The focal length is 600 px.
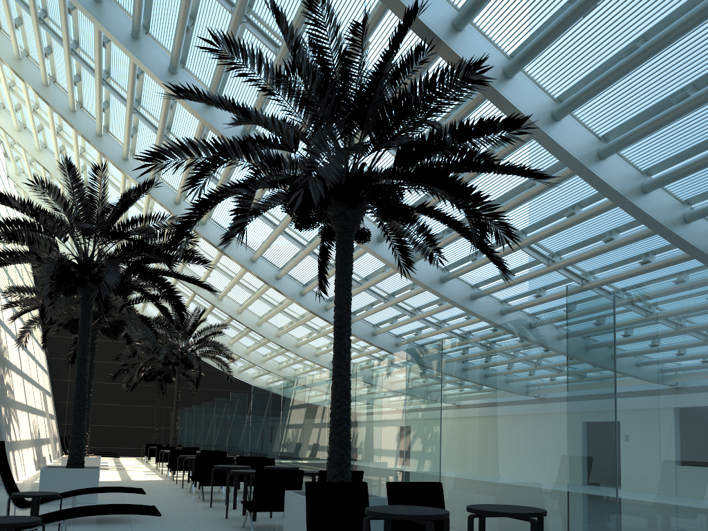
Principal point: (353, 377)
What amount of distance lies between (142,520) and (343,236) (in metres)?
5.29

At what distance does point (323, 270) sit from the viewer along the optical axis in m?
9.69

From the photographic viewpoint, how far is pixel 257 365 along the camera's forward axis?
3165cm

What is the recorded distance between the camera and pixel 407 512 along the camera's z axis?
4694mm

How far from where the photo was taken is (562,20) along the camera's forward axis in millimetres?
7440

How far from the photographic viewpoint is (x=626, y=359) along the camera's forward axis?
4.98 meters

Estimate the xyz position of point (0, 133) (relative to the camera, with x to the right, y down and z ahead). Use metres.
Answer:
(-15.14, -10.47, 25.81)

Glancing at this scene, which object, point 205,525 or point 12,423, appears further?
point 12,423

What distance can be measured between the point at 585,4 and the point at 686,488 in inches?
232

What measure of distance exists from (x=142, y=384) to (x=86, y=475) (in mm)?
25579

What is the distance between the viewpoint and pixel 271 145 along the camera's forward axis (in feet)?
26.6

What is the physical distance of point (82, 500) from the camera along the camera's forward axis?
36.6ft

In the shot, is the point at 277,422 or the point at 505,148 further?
the point at 277,422

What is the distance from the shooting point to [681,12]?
7097 mm

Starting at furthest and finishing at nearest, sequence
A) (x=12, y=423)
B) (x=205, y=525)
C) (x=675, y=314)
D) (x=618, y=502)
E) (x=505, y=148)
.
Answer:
1. (x=12, y=423)
2. (x=505, y=148)
3. (x=205, y=525)
4. (x=618, y=502)
5. (x=675, y=314)

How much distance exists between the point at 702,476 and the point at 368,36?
7977 millimetres

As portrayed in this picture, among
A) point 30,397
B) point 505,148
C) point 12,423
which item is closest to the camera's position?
point 505,148

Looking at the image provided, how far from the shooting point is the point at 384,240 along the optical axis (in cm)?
1447

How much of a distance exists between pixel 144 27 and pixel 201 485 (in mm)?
9759

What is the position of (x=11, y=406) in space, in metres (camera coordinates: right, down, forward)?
(-9.63, 0.80, 16.94)

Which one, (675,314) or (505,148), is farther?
(505,148)

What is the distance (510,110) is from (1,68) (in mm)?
17620

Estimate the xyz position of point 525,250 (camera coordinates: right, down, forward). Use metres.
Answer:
(3.53, -2.61, 12.39)
